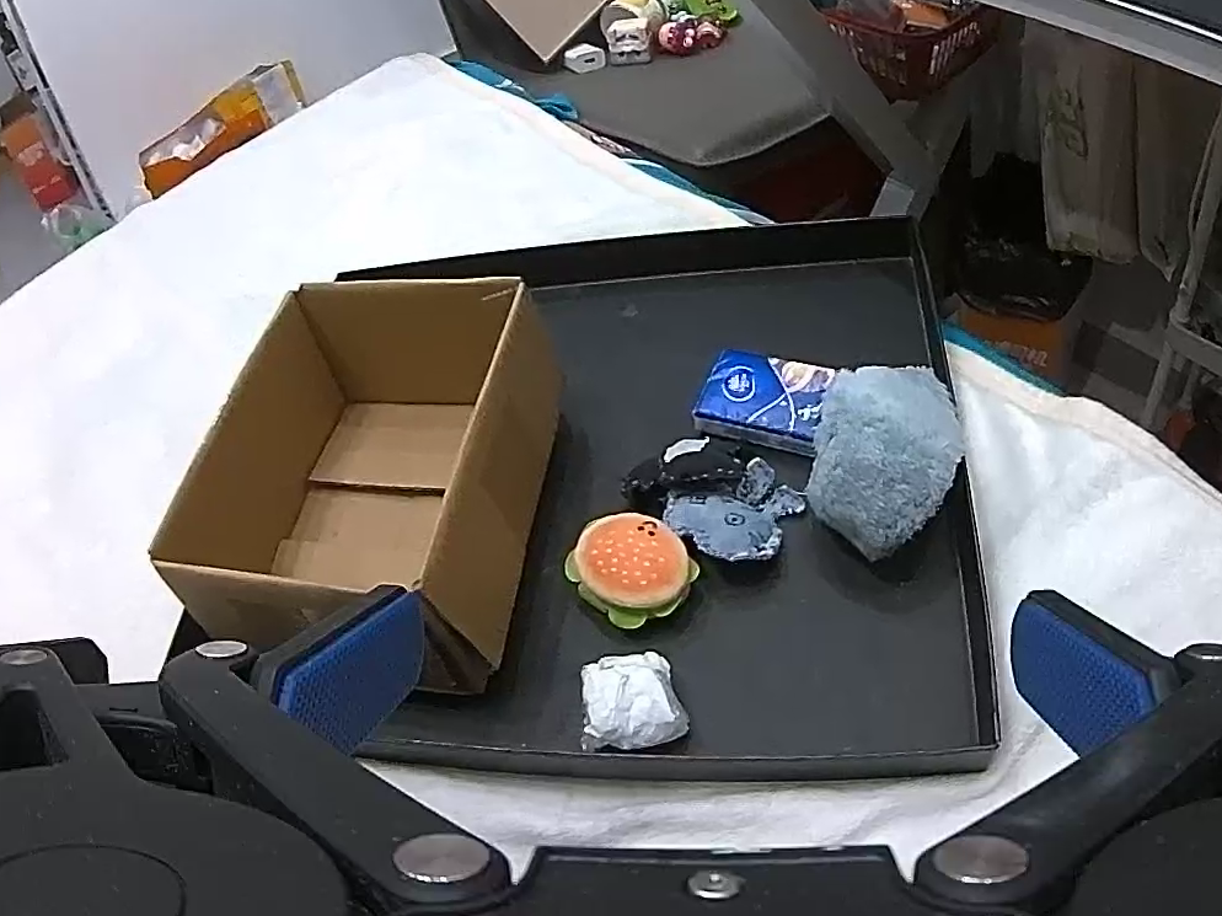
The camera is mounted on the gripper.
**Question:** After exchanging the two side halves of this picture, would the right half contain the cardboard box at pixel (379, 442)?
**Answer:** yes

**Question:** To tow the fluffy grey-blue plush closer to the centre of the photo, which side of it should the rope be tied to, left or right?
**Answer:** left

